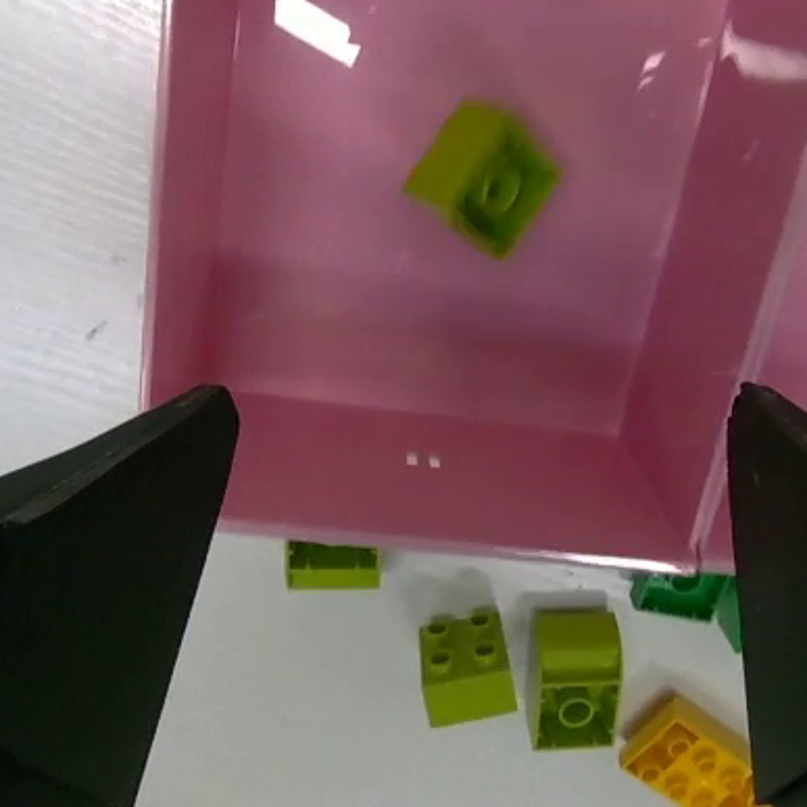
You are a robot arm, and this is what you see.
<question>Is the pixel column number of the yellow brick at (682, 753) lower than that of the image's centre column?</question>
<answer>No</answer>
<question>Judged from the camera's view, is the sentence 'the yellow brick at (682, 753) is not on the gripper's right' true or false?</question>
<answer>False</answer>
